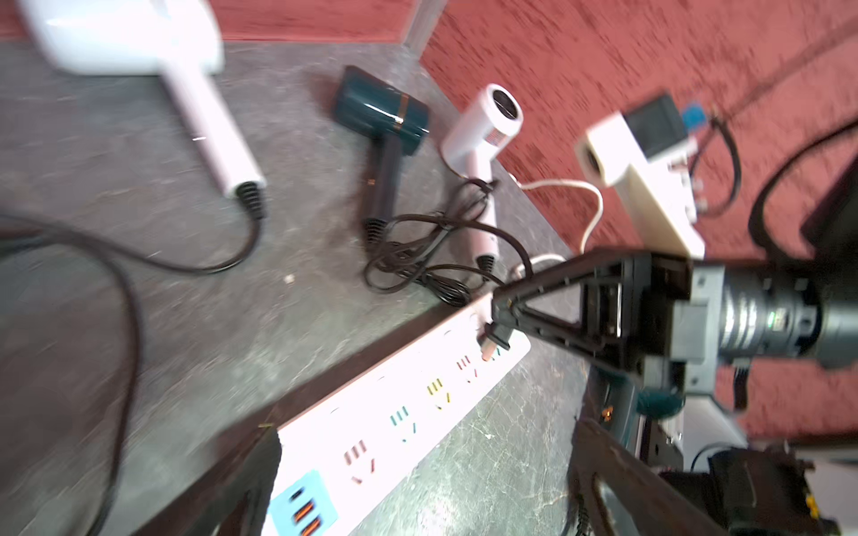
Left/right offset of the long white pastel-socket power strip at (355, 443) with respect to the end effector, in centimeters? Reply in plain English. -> From here, 5.1 cm to the left.
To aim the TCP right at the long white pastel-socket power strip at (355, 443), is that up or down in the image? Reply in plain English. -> Should be down.
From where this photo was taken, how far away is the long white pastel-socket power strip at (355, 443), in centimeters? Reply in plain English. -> I'd estimate 22.0 cm.
